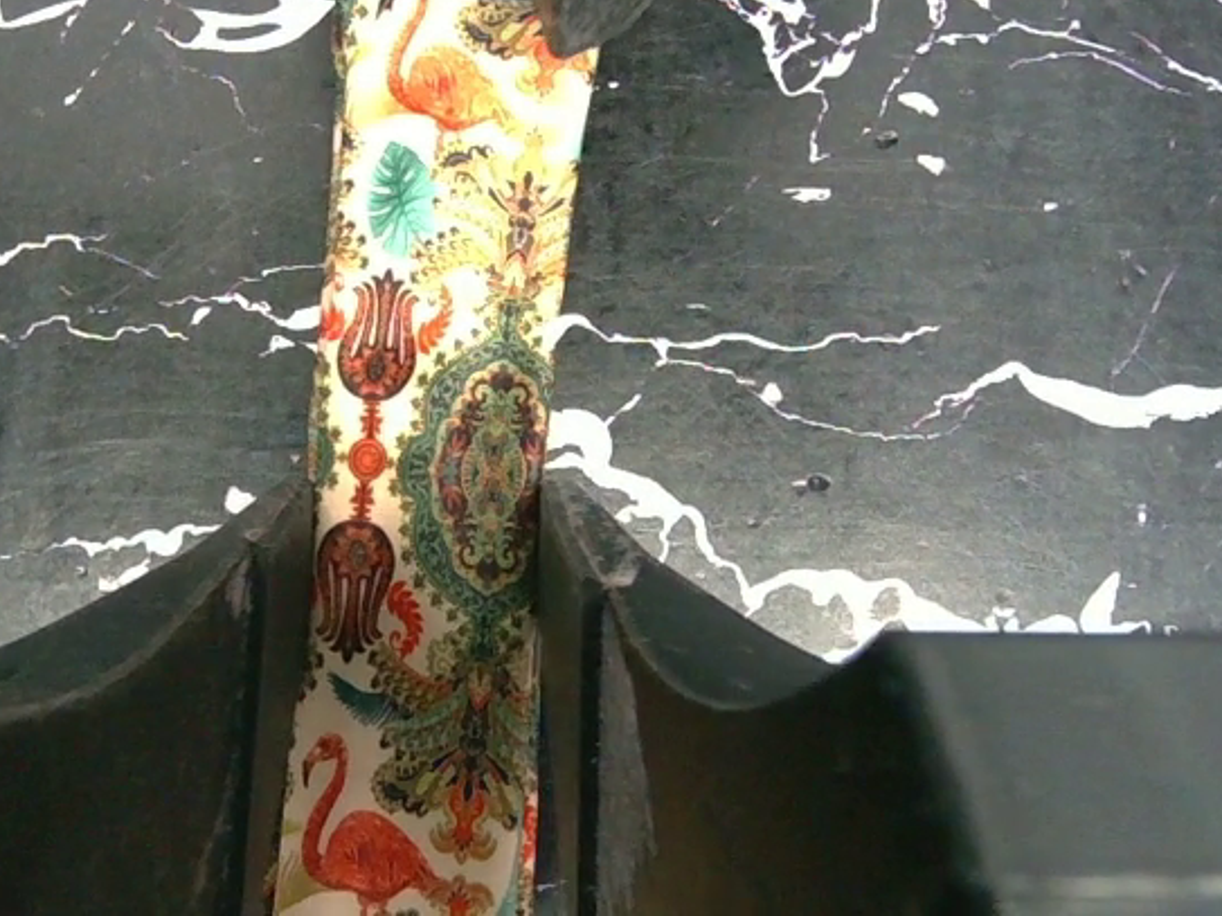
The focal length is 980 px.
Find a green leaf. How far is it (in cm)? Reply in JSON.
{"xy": [401, 178], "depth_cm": 14.1}
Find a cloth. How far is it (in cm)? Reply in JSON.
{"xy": [408, 831], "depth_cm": 13.3}
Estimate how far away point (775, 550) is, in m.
0.16
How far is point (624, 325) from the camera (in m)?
0.16
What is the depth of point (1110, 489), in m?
0.16
